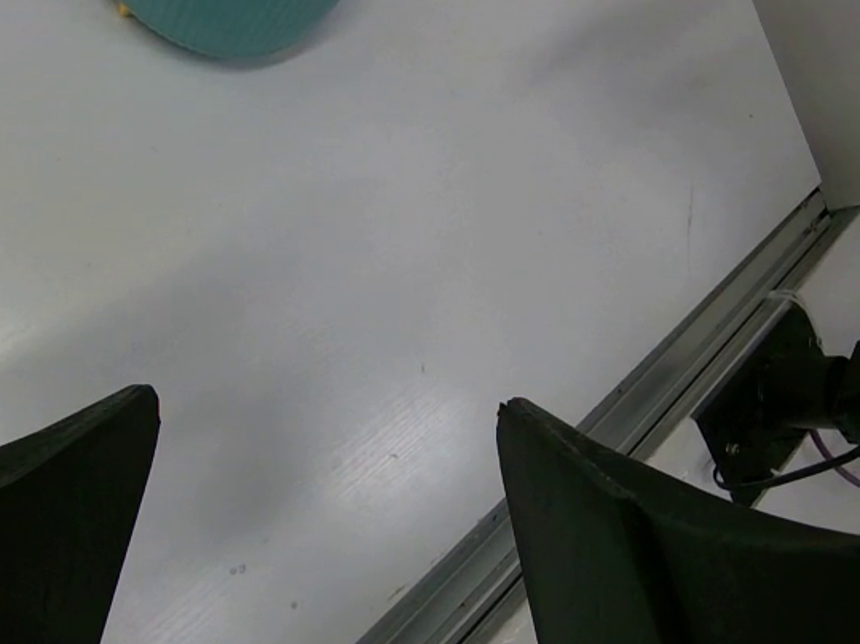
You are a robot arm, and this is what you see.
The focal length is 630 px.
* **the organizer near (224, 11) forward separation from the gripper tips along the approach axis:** 8.7 in
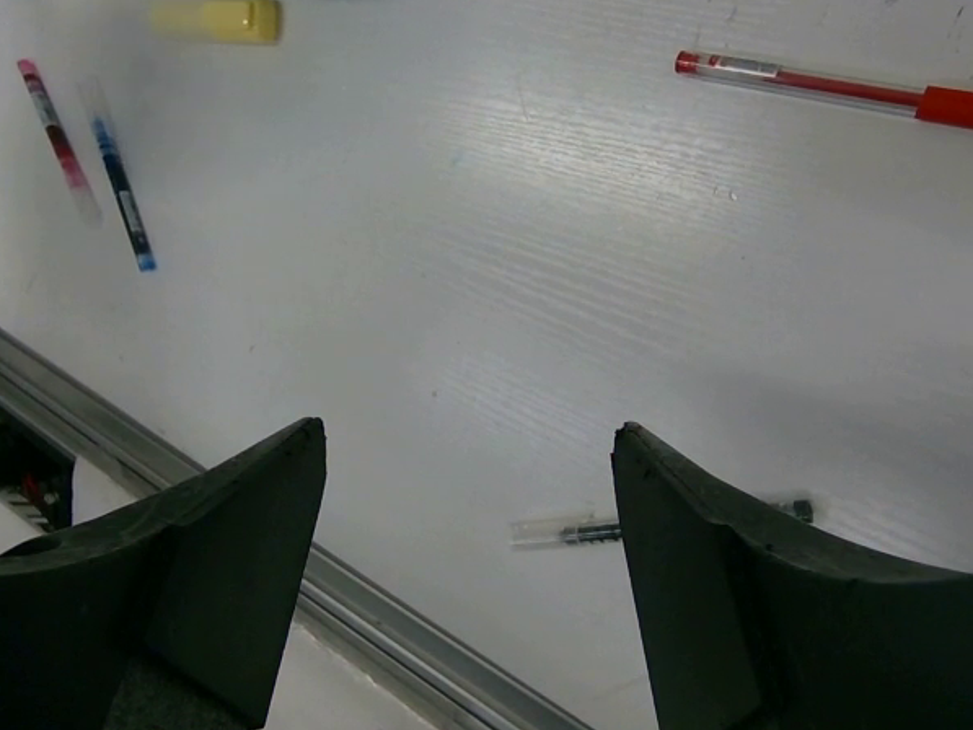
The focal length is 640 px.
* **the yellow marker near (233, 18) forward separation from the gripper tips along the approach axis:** 11.2 in
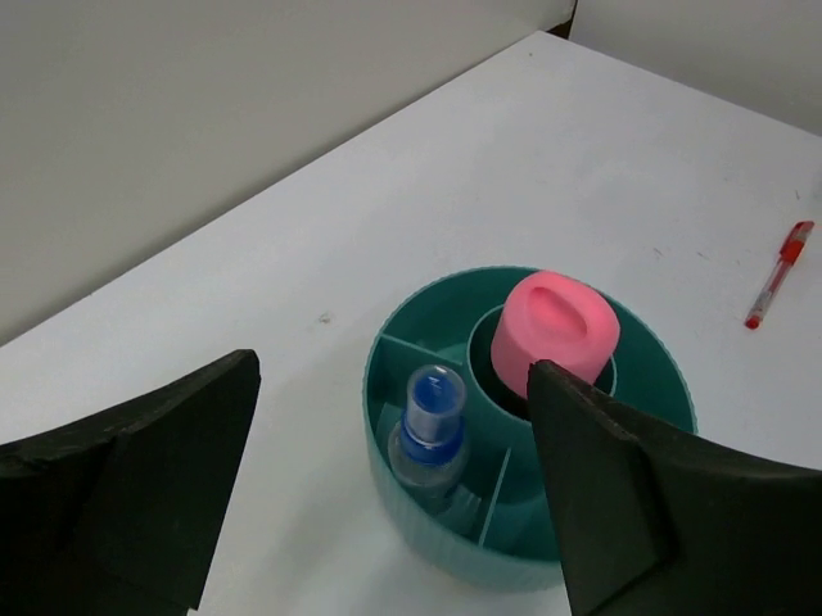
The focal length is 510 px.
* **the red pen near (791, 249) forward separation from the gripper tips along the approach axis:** 8.9 in
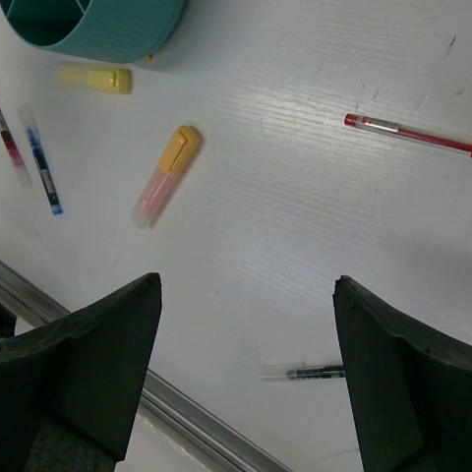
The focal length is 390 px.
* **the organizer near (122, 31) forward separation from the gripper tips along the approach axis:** 8.6 in
